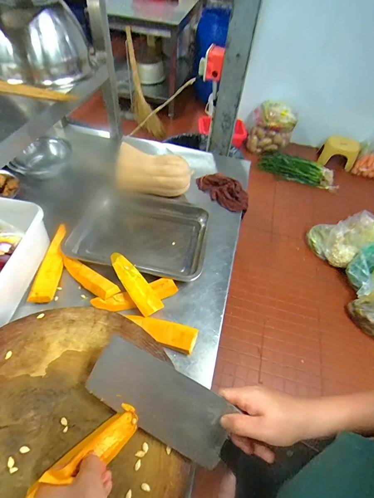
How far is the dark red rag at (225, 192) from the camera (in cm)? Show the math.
Edges: (197, 178), (247, 208)
Actual size ≈ 19.0 cm
Size in pixels = √((247 - 197)² + (208 - 178)²) = 58 px
Focal length ≈ 270 px
Depth = focal length × actual size / size in pixels = 270 × 19.0 / 58 = 88.4 cm
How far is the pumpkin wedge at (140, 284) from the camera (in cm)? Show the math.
Edges: (112, 253), (155, 312)
Actual size ≈ 16.2 cm
Size in pixels = √((155 - 112)² + (312 - 253)²) = 73 px
Depth = focal length × actual size / size in pixels = 270 × 16.2 / 73 = 59.9 cm
